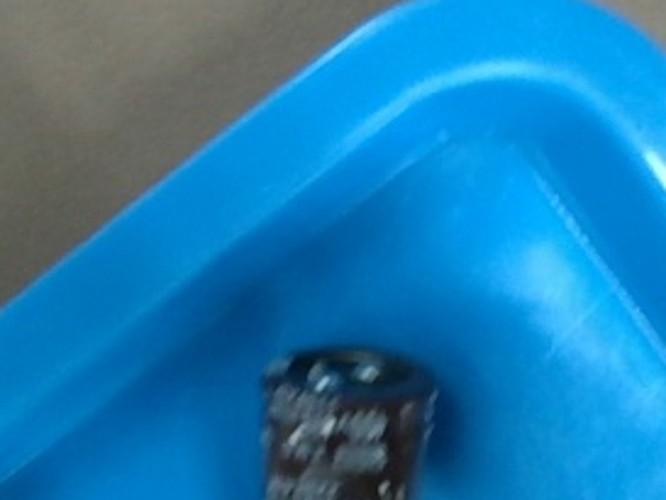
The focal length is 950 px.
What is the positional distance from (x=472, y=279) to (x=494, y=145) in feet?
0.081

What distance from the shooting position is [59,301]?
140 millimetres

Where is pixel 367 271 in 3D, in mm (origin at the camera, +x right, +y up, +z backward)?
(6, -4, -170)

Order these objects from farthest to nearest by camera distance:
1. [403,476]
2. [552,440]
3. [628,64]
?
[552,440], [403,476], [628,64]

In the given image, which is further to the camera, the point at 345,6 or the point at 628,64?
the point at 345,6

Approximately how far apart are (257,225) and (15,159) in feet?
0.182

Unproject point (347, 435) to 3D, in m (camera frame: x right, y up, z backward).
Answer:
(0.003, -0.030, -0.150)

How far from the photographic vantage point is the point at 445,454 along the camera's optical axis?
0.579 ft

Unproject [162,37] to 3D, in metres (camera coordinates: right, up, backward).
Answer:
(-0.029, 0.036, -0.167)

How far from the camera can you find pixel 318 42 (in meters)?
0.166

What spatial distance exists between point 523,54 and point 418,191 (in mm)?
39

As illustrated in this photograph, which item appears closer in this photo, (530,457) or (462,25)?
(462,25)

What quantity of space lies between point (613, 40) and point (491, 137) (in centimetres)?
3.2

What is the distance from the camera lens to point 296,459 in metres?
0.153

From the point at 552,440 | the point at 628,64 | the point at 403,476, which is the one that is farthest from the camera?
the point at 552,440

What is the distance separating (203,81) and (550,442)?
92 millimetres

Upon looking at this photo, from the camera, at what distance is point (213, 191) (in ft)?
0.450

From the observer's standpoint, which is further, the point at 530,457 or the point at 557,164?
the point at 530,457

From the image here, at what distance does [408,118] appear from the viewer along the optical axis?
5.48 inches

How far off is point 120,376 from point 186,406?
0.043ft

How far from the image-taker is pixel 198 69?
0.550ft

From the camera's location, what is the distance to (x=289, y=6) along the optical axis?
0.165 meters

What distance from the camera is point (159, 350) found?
0.168 m
